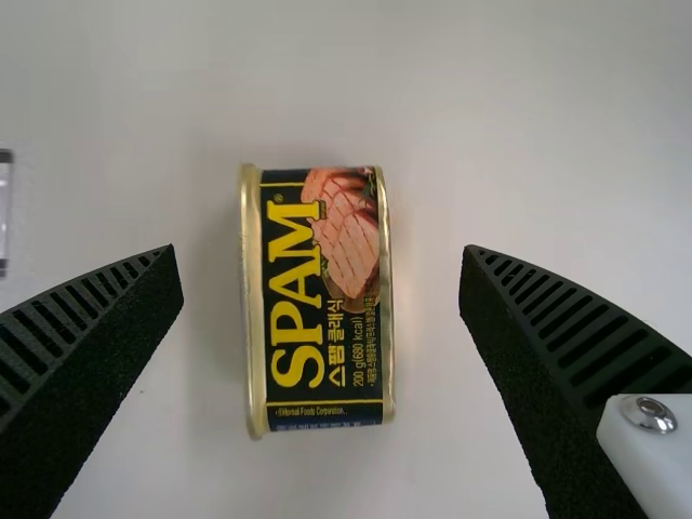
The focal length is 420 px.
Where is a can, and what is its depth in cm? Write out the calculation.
Pixel: (316, 256)
Edge pixels: (311, 169), (323, 427)
Size in the image = sqrt((323 - 311)**2 + (427 - 169)**2) = 258 px
True size ~ 8.8 cm
Distance = focal length * true size / size in the image = 420 * 8.8 / 258 = 14.3 cm
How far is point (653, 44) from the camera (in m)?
0.184
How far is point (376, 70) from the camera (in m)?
0.186
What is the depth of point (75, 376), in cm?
8.3
